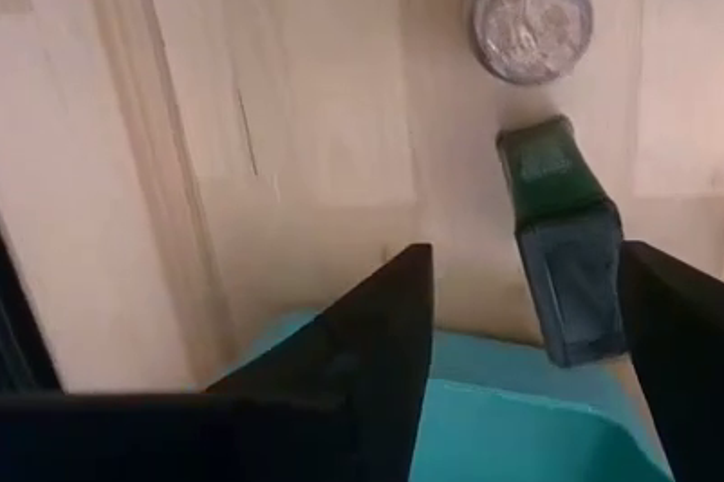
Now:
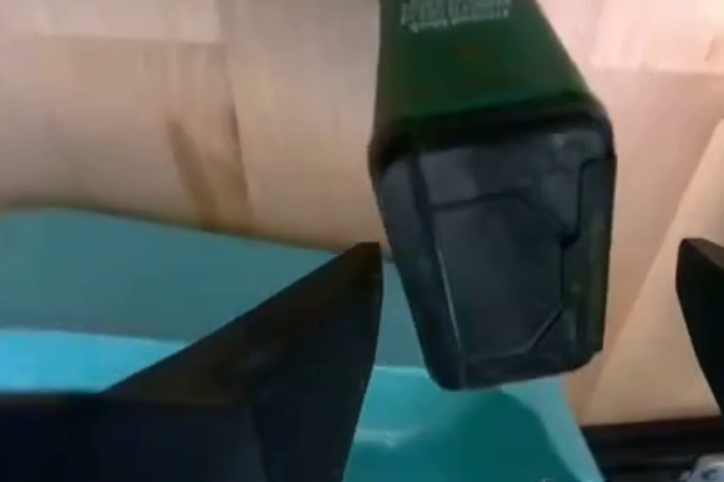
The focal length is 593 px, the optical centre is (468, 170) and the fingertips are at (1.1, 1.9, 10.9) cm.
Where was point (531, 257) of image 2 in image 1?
[591, 280]
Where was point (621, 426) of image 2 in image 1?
out of view
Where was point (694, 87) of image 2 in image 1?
[707, 205]
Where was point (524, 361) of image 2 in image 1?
[594, 346]
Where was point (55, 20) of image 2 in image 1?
[332, 189]
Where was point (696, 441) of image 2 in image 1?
out of view
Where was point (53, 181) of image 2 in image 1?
[313, 290]
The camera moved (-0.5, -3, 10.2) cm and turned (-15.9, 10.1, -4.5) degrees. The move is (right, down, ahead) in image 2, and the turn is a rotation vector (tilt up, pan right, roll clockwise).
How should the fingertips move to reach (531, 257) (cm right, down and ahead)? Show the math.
Match in image 1: (591, 280)
Lens distortion: small
With the camera's turn undone = (591, 280) rotated by (15.9, -10.1, 4.5) degrees = (481, 118)
Shift in y = 118 - 257 = -139 px
Pixels from centre = 118 - 170 = -52 px
Depth = (focal length * move down - pixels from centre * move ahead) / shift = (593 * (-3) - (-52) * 10.2) / (-139) = (-1779 - (-530.4)) / (-139) = -1248.6 / (-139) = 9.0 cm
Right of the camera = (x - centre x) * depth / focal length = (531 - 468) * 9.0 / 593 = 1.0 cm
Down from the camera = (y - centre y) * depth / focal length = (257 - 170) * 9.0 / 593 = 1.3 cm
From the fingertips = (right, down, depth) - fingertips = (1.0, 1.3, 9.0) - (1.1, 1.9, 10.9) = (-0.1, -0.6, -1.9) cm
Would closing now pinch that exact spot? maybe
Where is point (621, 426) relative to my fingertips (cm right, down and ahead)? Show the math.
Match in image 1: out of view, so can't triangulate
Estimated depth ≈ 30.1 cm
Right of the camera = (x - centre x) * depth / focal length = (621 - 468) * 30.1 / 593 = 7.8 cm
Down from the camera = (y - centre y) * depth / focal length = (426 - 170) * 30.1 / 593 = 13.0 cm
From the fingertips = (right, down, depth) - fingertips = (7.8, 13.0, 30.1) - (1.1, 1.9, 10.9) = (6.7, 11.1, 19.2) cm
Would closing now pinch that exact spot? no
